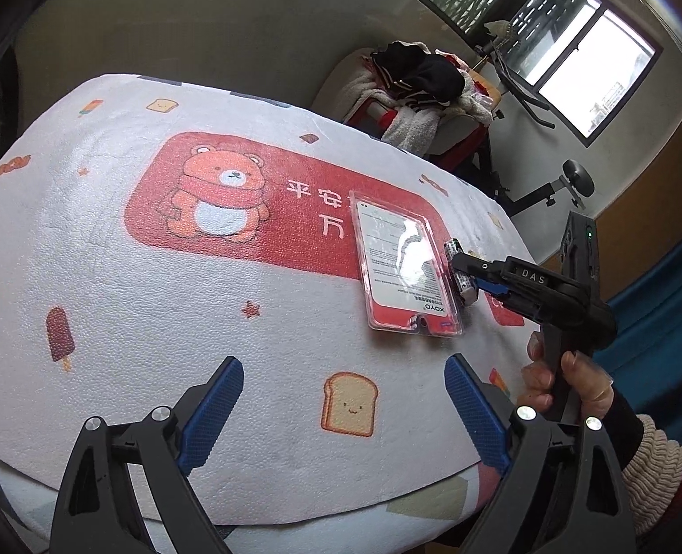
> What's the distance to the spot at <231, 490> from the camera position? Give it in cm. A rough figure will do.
11 centimetres.
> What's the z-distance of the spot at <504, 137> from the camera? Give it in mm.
1260 millimetres.
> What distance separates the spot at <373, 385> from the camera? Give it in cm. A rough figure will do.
18 centimetres.
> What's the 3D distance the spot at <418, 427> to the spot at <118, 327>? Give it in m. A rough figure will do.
0.22 metres.
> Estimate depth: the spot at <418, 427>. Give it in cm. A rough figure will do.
18 centimetres.
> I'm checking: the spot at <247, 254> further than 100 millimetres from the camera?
Yep.
